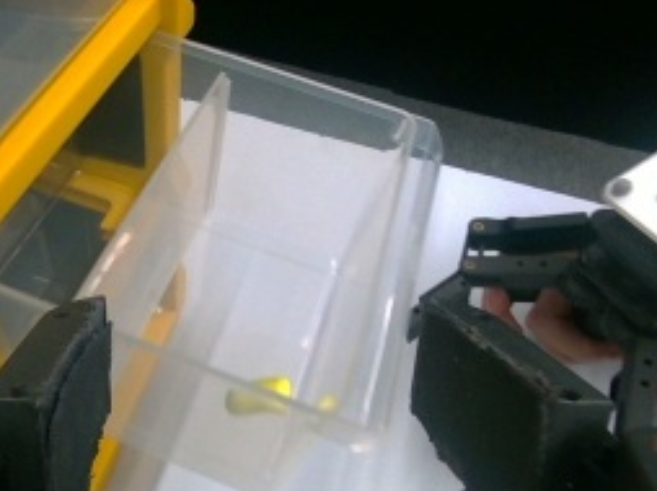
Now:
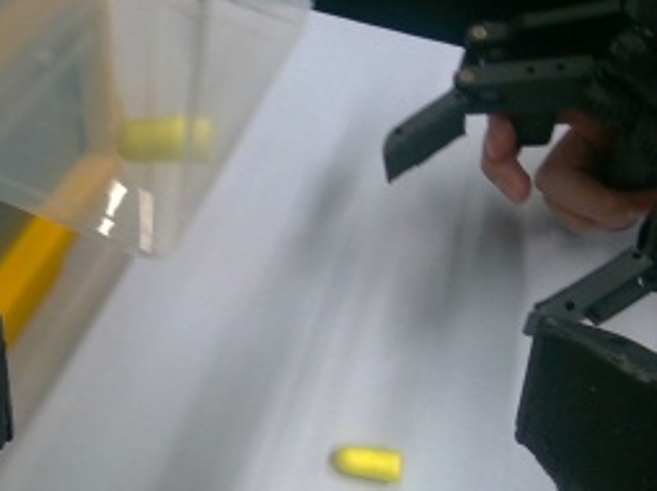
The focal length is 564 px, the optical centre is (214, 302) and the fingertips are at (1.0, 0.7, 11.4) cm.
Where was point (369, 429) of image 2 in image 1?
out of view
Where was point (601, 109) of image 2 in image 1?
[577, 298]
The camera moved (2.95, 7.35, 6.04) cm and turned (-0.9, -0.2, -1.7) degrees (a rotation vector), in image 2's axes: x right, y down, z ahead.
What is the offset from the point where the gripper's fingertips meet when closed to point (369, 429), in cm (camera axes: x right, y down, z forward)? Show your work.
Same point in image 1: out of view, so can't triangulate
Depth by eye ≈ 23.9 cm
Right of the camera = (x - centre x) × depth / focal length = (369 - 214) × 23.9 / 564 = 6.6 cm
Down from the camera = (y - centre y) × depth / focal length = (429 - 302) × 23.9 / 564 = 5.4 cm
Offset = (right, down, depth) - fingertips = (6.6, 5.4, 23.9) - (1.0, 0.7, 11.4) = (5.6, 4.7, 12.5) cm
Between the fingers? no
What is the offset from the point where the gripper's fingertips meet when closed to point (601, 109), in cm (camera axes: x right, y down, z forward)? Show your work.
Same point in image 1: (577, 298)
Lens distortion: small
Corrected for the turn = (577, 298) rotated by (0.9, 0.2, 1.7) degrees = (580, 300)
Shift in y = 300 - 109 = 191 px
Pixels from centre = 300 - 302 = -2 px
Depth = (focal length × move down - pixels from centre × move ahead) / shift = (564 × 7.35 - (-2) × 6.04) / 191 = (4145.4 - (-12.08)) / 191 = 4157.48 / 191 = 21.8 cm
Right of the camera ≈ 15.1 cm
Down from the camera ≈ -7.6 cm
Offset = (right, down, depth) - fingertips = (15.1, -7.6, 21.8) - (1.0, 0.7, 11.4) = (14.1, -8.3, 10.4) cm
Between the fingers? no
